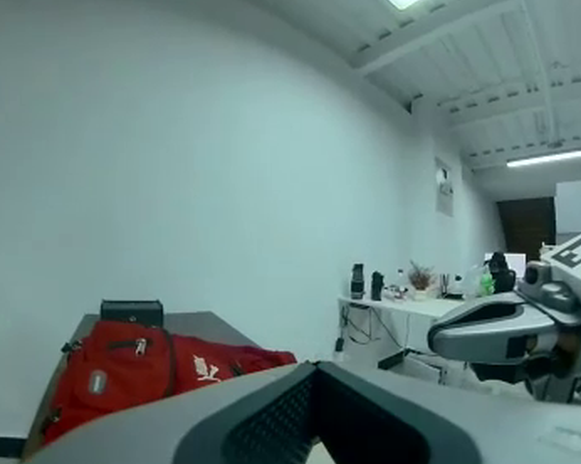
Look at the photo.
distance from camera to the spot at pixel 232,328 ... 0.99 m
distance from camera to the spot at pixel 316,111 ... 1.73 m
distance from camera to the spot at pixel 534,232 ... 3.53 m
